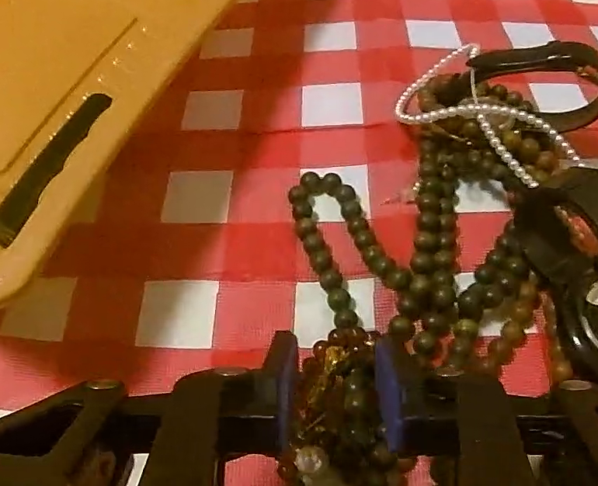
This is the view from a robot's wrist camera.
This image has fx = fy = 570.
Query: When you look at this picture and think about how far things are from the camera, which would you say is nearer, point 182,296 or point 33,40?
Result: Point 182,296.
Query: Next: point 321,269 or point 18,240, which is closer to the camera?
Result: Point 18,240.
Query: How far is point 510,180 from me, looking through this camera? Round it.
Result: 0.21 m.
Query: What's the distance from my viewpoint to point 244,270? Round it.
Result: 0.21 m.
